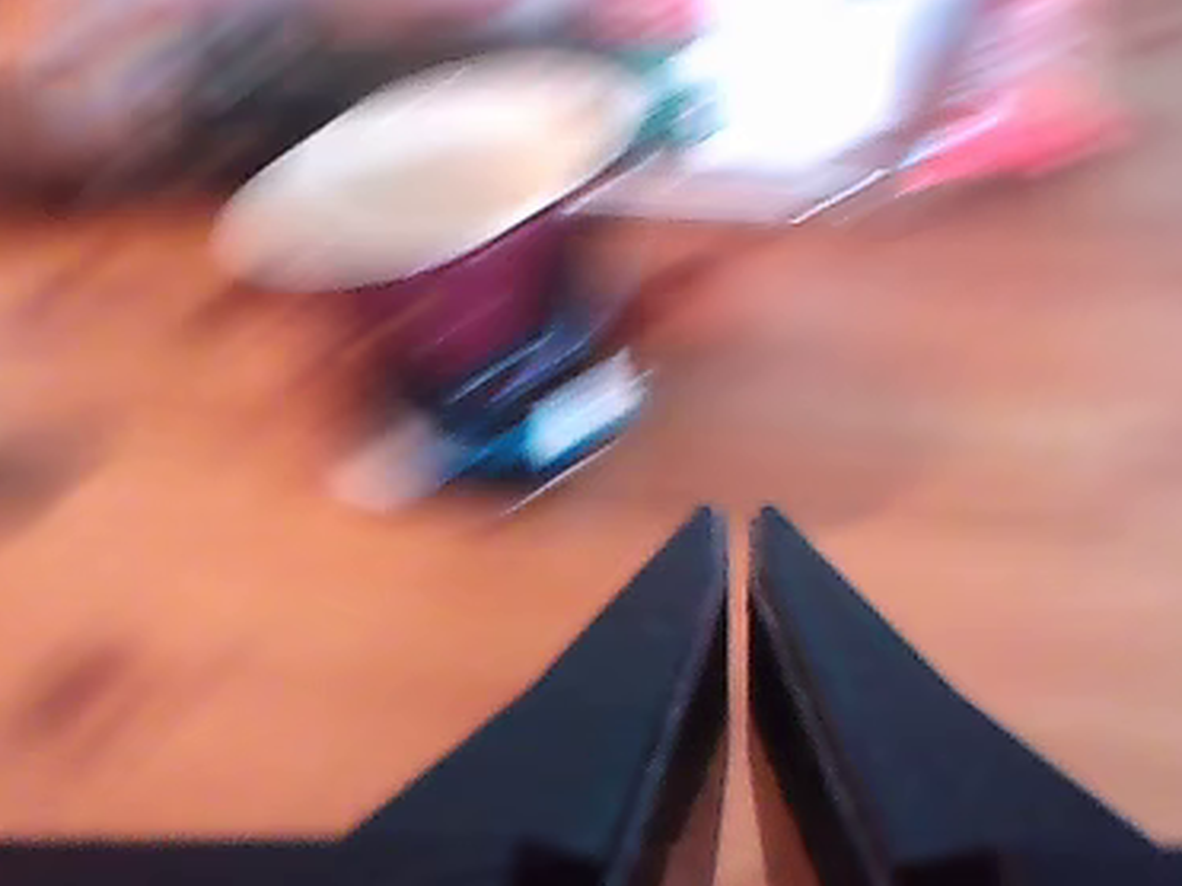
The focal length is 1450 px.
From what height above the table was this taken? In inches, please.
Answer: 10
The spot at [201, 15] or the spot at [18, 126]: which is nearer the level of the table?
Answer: spot at [18, 126]
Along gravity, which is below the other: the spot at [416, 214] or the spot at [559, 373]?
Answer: spot at [559, 373]
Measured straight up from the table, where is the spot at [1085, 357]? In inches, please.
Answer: 0
